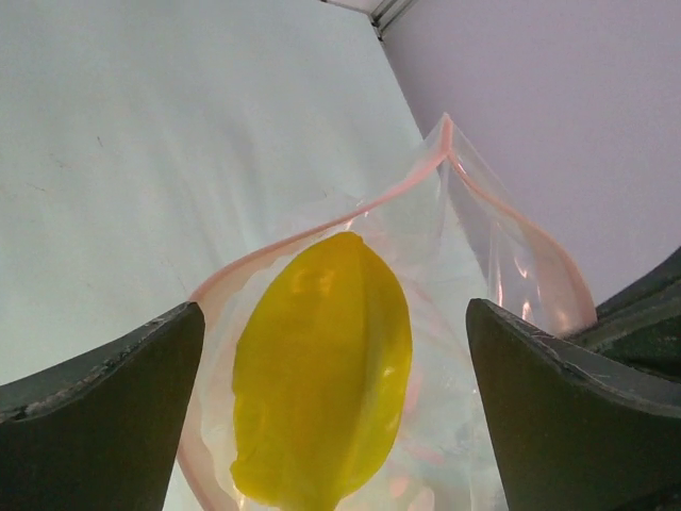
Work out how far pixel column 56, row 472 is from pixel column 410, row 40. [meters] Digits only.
0.836
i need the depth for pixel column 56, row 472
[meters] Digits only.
0.072
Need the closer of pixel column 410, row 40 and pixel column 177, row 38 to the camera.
pixel column 177, row 38
